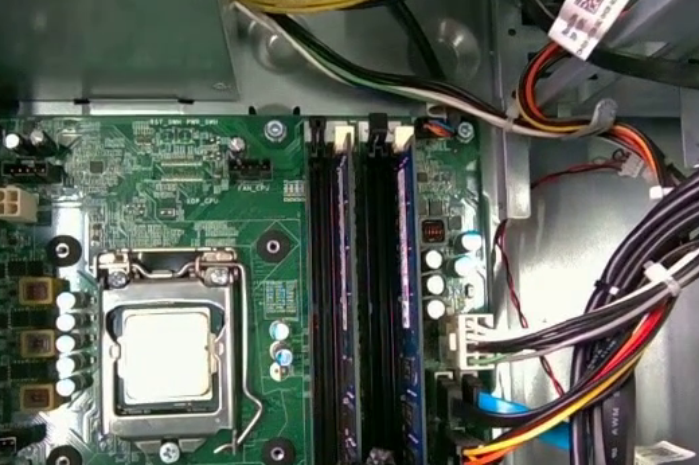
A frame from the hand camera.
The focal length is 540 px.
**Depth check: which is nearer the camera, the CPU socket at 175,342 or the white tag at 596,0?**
white tag

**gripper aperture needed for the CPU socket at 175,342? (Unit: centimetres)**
5.0

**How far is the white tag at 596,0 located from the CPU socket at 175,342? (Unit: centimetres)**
16.0

